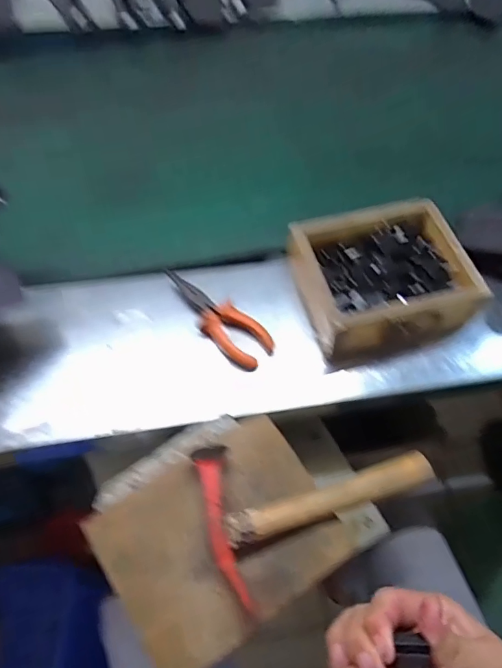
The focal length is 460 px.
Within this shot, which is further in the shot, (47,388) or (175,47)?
(175,47)

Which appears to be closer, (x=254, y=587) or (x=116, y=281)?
(x=254, y=587)

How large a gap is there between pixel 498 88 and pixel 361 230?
445 millimetres

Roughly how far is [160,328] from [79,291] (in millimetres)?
102

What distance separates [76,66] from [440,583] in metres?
1.07

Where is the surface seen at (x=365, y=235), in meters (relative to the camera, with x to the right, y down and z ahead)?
(0.136, -0.115, 0.547)

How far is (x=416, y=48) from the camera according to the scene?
91.0cm

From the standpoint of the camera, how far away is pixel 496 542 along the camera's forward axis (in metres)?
1.16

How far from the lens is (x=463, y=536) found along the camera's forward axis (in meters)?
1.17

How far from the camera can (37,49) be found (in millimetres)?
898

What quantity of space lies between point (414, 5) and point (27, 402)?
42.72 inches

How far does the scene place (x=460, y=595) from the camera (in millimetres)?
597

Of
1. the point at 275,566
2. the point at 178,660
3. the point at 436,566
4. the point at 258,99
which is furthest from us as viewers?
the point at 258,99

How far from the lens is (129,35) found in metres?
0.90

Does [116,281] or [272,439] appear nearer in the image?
[272,439]

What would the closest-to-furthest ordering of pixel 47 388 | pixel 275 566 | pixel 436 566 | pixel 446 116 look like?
pixel 275 566, pixel 47 388, pixel 436 566, pixel 446 116

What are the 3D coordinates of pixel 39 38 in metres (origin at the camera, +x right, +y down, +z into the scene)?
(-0.386, -0.537, 0.902)

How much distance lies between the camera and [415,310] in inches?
18.80

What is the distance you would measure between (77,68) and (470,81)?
27.70 inches

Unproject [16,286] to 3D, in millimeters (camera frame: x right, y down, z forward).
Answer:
(-256, -50, 520)

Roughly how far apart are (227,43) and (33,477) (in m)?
0.92

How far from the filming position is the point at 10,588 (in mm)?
787

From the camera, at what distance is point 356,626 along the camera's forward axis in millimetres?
236
